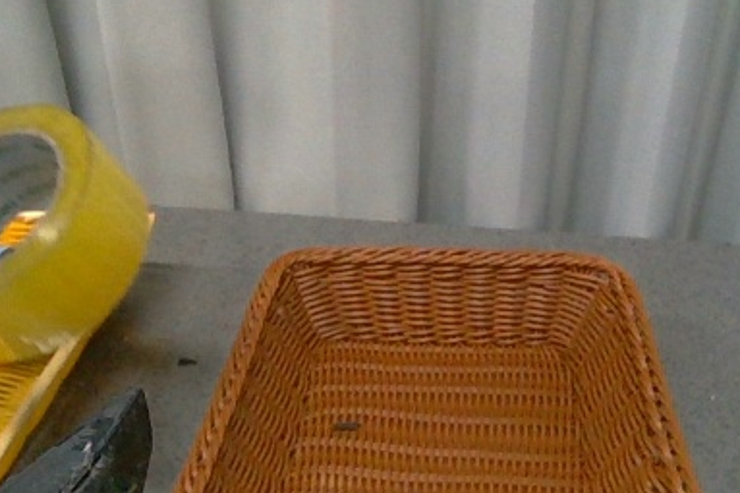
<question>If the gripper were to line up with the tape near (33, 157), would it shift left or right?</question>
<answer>left</answer>
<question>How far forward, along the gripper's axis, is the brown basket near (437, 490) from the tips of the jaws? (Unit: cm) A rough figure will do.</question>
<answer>22 cm</answer>
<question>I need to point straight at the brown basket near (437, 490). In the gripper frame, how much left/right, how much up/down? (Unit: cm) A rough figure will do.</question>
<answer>right by 2 cm / down by 27 cm</answer>
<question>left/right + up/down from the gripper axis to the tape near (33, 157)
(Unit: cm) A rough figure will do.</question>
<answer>left by 22 cm / down by 12 cm</answer>
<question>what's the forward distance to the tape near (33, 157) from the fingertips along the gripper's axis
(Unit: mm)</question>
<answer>341 mm</answer>
